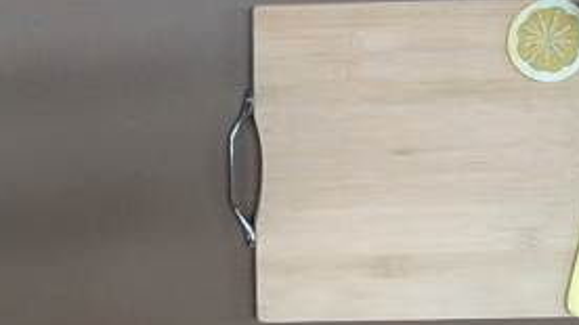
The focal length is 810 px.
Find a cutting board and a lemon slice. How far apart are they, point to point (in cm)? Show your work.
Cutting board: pixel (424, 187), depth ≈ 58.6 cm
Lemon slice: pixel (550, 40), depth ≈ 55.9 cm
Difference across the image ≈ 13.1 cm
Depth difference = 58.6 - 55.9 = 2.7 cm
Straight-line distance = sqrt(difference across the image^2 + depth difference^2) = sqrt(13.1^2 + 2.7^2) = 13.4 cm
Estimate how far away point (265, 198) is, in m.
0.59
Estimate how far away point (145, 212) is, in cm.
60.3
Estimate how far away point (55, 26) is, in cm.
57.7
